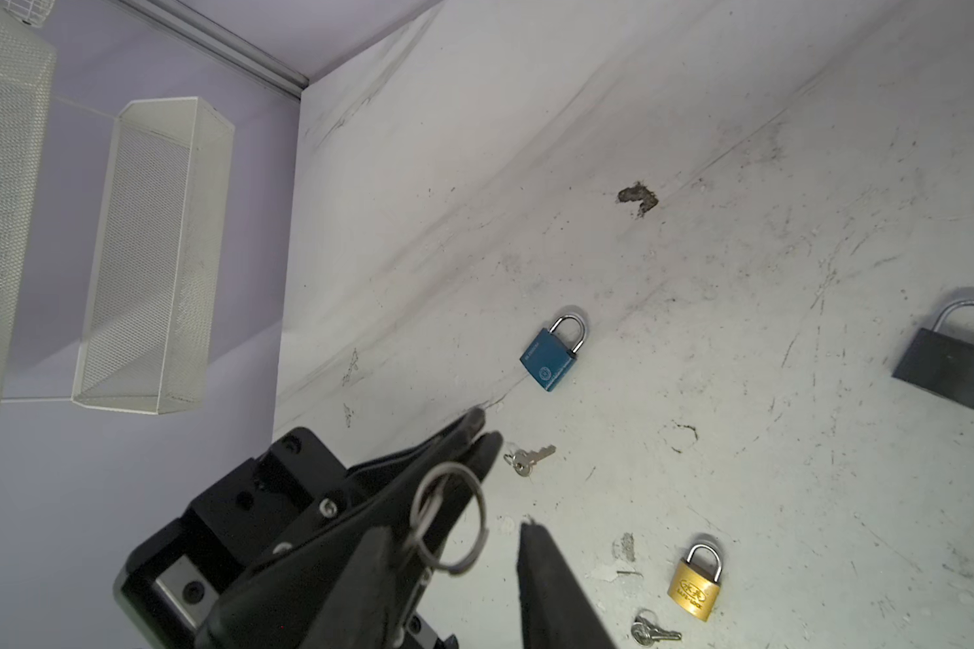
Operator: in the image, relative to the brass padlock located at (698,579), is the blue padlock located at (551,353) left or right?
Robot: left
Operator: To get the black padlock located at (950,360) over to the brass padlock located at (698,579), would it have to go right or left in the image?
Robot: left
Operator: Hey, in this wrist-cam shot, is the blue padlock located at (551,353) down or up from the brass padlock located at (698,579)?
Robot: up
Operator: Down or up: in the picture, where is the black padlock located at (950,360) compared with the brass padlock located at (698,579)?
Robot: up
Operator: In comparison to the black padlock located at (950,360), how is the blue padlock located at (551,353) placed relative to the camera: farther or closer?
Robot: farther
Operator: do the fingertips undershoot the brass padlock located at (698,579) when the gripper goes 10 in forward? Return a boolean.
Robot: false
